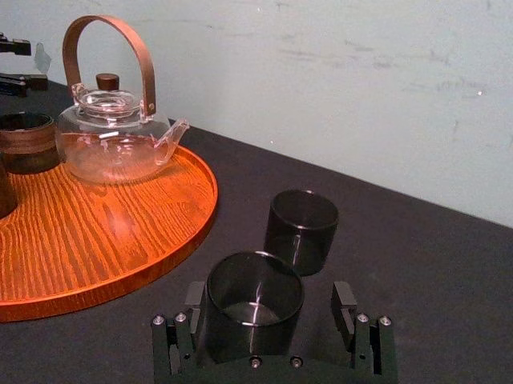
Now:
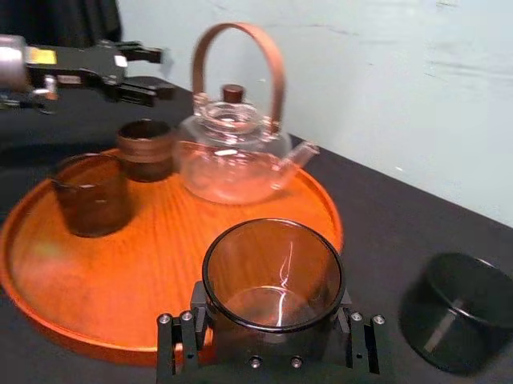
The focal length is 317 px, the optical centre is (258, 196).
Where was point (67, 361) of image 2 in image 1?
out of view
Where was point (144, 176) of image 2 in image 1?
[27, 168]
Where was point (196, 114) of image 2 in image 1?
[76, 103]
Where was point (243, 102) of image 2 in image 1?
[119, 89]
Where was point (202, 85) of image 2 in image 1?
[79, 76]
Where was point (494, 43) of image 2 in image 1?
[319, 35]
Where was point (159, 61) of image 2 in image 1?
[30, 53]
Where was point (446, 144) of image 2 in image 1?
[302, 117]
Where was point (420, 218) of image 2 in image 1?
[286, 178]
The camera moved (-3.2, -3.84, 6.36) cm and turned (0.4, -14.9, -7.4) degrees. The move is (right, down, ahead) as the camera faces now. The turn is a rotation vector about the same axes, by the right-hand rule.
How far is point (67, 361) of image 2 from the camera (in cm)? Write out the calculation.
In image 1: out of view, so can't triangulate
Depth ≈ 21.1 cm
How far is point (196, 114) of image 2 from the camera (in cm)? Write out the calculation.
In image 1: (76, 103)
Lens distortion: small
With the camera's turn undone = (76, 103) rotated by (-0.4, 14.9, 7.4) degrees = (185, 99)
Parallax in y = 99 - 114 = -15 px
Pixels from centre = 99 - 196 = -97 px
Depth = (focal length · move down - pixels from centre · move ahead) / parallax = (317 · (-3.84) - (-97) · 6.36) / (-15) = (-1217.28 - (-616.92)) / (-15) = -600.36 / (-15) = 40.0 cm
